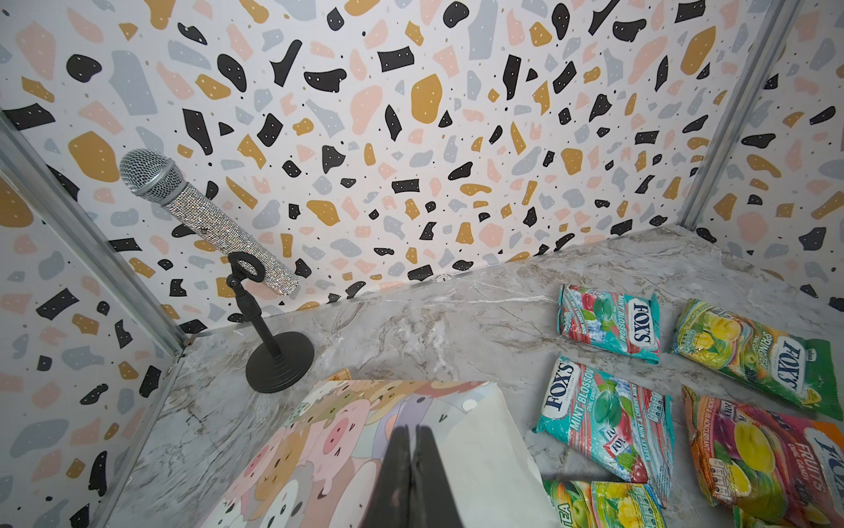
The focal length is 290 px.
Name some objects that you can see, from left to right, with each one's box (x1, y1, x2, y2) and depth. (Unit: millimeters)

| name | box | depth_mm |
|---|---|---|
| silver glitter microphone | [119, 149, 298, 295] | 303 |
| black microphone stand | [226, 252, 314, 393] | 508 |
| teal candy bag | [533, 356, 674, 507] | 357 |
| teal candy bag | [558, 284, 660, 364] | 471 |

